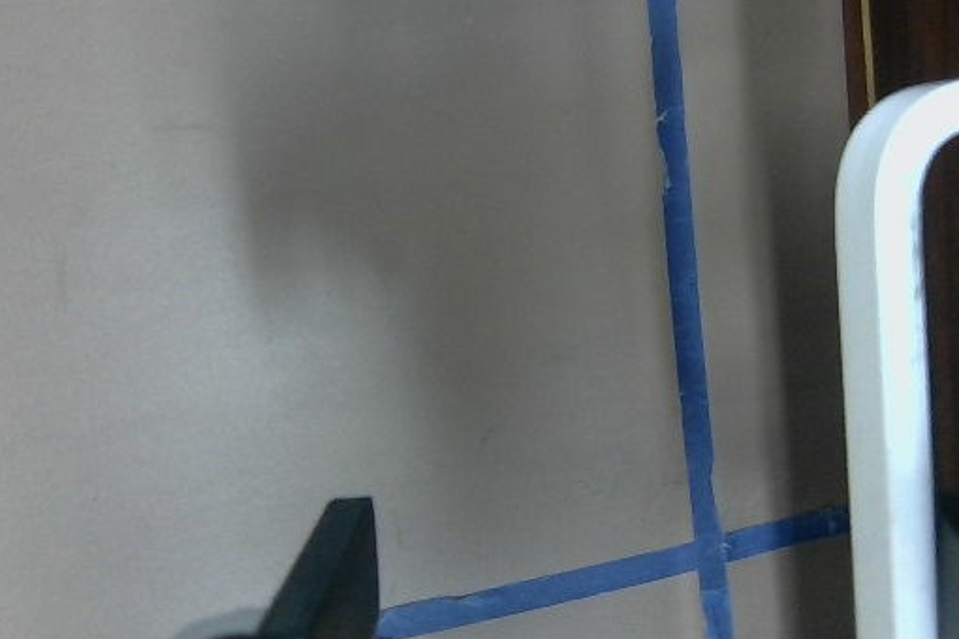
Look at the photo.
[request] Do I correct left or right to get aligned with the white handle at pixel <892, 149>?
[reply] Right.
